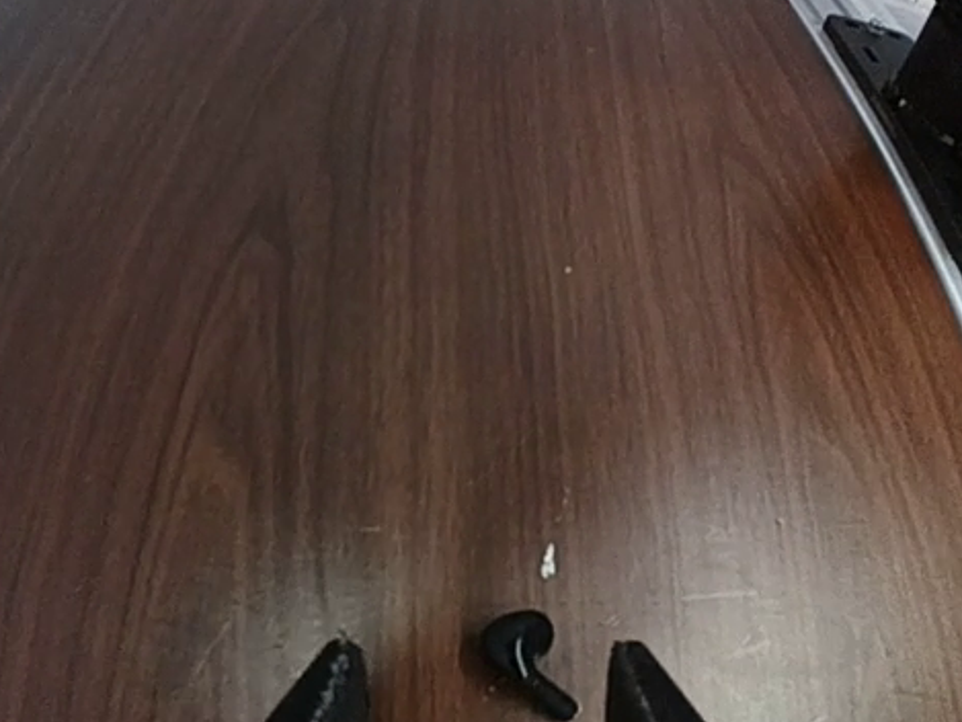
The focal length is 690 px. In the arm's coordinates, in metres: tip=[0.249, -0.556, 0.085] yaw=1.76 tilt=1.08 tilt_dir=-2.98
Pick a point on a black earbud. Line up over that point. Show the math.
Black earbud: pixel (517, 638)
Spot straight below the gripper: (467, 713)
Offset right in the image ≈ 0.011 m
Offset up in the image ≈ 0.017 m
Image right, in the arm's axes = (cos(yaw), sin(yaw)) = (cos(1.76), sin(1.76)) = (-0.188, 0.982)
Image up, in the arm's axes = (-sin(yaw), cos(yaw)) = (-0.982, -0.188)
Move = offset right × image right + offset up × image up = 0.011 × (-0.188, 0.982) + 0.017 × (-0.982, -0.188) = (-0.019, 0.008) m
New position = tip + move = (0.249, -0.556) + (-0.019, 0.008) = (0.230, -0.548) m
Length of the move = √((-0.019)² + 0.008²) = 0.021 m
Lined up before the move (within 0.02 m)? 0.021 ≥ 0.02, so no
